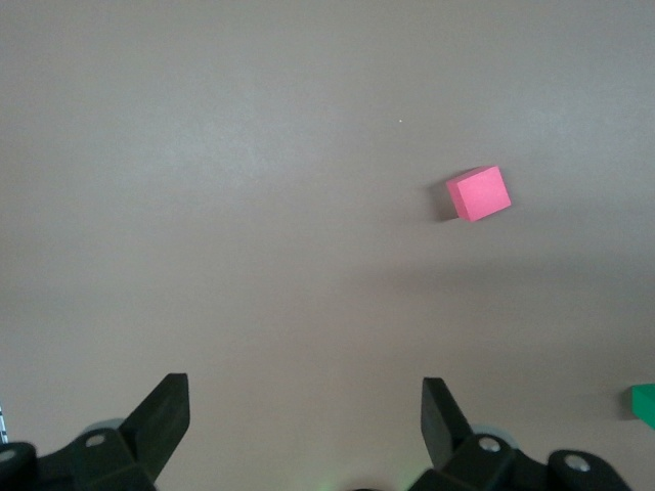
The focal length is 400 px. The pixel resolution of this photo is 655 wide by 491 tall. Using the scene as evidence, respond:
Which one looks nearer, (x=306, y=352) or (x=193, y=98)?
(x=193, y=98)

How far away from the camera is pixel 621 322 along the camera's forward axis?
628 millimetres

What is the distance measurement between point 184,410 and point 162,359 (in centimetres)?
59.0

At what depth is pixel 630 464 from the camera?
671mm

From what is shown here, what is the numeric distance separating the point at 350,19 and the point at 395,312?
44.5 cm

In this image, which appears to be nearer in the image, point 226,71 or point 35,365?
point 226,71

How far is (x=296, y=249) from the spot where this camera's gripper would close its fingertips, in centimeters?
47.2

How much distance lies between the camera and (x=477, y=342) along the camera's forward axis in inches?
25.39

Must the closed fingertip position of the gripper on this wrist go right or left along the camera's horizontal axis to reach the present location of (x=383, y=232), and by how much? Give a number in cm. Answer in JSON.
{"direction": "right", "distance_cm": 9.2}

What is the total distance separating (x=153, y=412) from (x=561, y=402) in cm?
72.3

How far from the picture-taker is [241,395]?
2.238 feet

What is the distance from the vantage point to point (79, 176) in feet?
2.045

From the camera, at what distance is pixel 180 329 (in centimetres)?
66.5

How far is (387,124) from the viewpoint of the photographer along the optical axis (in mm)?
589

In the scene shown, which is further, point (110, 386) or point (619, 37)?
point (110, 386)

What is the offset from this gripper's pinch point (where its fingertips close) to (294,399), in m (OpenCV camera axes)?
(-0.052, 0.194, 0.515)

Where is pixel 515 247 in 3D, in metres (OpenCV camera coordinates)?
(0.287, -0.004, 0.614)

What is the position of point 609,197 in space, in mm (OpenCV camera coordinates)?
(421, -79, 594)

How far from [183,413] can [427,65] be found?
0.571 metres

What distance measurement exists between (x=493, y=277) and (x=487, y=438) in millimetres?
561

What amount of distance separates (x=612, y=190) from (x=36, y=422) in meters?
1.043

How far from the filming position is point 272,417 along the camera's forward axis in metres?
0.687

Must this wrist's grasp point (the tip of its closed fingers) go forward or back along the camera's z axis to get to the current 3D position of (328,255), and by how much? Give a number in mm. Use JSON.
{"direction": "forward", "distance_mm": 465}

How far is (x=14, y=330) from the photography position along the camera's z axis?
0.677 metres

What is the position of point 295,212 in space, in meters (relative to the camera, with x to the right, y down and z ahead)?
(-0.055, -0.059, 0.619)
